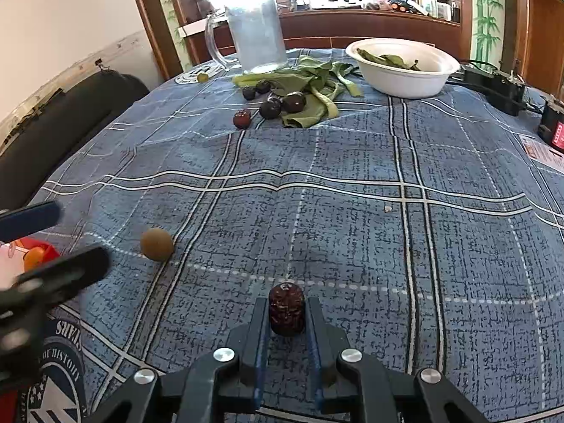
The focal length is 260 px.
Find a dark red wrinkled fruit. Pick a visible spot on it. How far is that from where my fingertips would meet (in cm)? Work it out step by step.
Where the fingertips would meet: pixel (287, 313), depth ≈ 12.9 cm
Dark red wrinkled fruit: pixel (286, 309), depth ≈ 11.5 cm
Forward = object depth − fingertip depth = 11.5 − 12.9 = -1.4 cm
Right of the fingertips ≈ -0.1 cm
Down from the fingertips ≈ -0.6 cm
Distance = √(forward² + right² + down²) = √((-1.4)² + (-0.1)² + (-0.6)²) = 1.5 cm
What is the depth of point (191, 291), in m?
0.146
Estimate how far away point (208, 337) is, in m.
0.127
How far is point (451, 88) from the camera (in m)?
0.271
